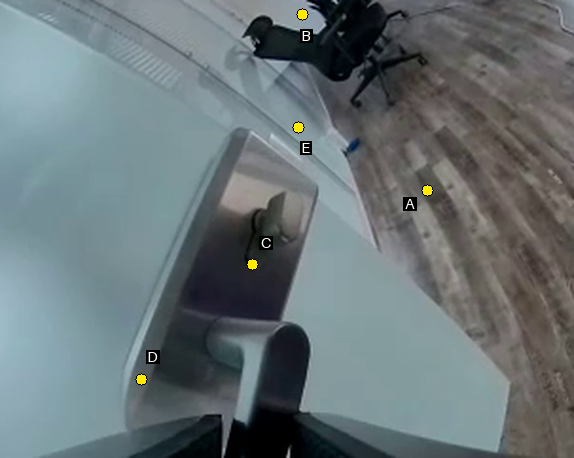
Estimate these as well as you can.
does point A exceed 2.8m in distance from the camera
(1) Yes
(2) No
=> 2
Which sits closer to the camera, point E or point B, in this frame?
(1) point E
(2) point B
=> 1
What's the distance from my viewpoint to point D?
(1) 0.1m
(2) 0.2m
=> 1
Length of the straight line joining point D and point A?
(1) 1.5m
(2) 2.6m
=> 1
